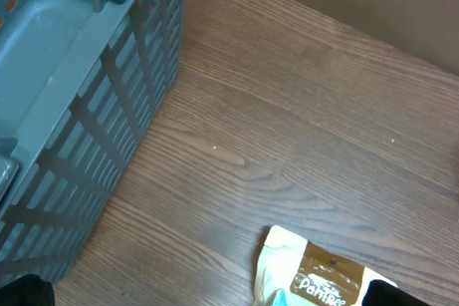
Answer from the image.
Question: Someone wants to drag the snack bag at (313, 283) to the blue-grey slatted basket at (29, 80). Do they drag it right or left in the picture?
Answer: Left.

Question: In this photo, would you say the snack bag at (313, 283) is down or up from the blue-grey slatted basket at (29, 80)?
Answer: Down.

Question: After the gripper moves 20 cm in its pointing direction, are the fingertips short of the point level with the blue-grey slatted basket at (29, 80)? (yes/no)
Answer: Yes.

